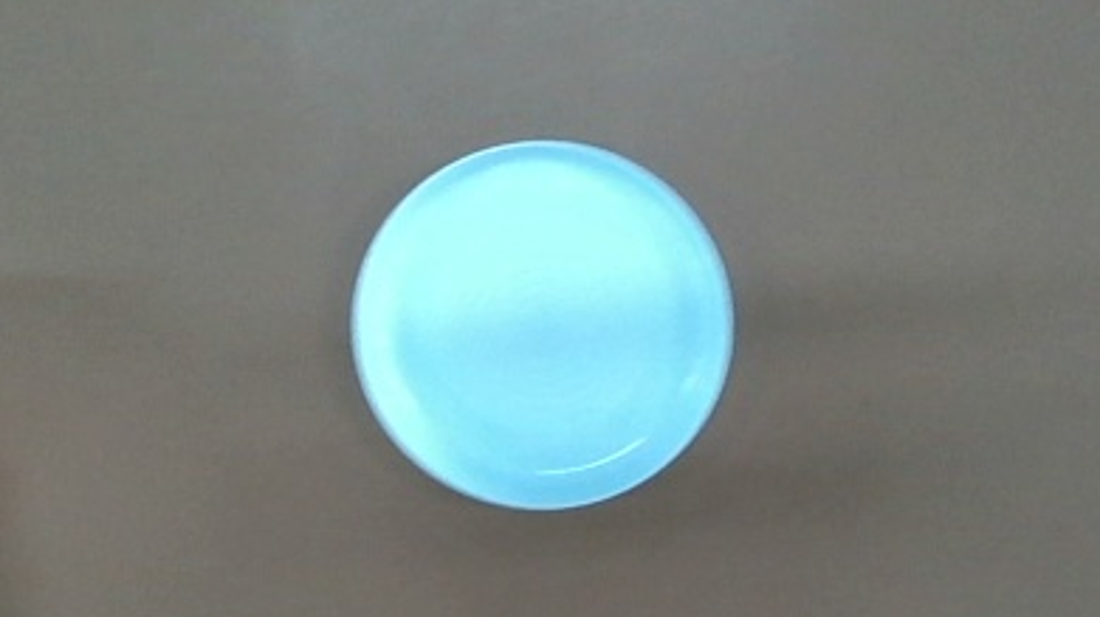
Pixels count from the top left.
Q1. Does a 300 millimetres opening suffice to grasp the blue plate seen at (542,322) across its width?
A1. yes

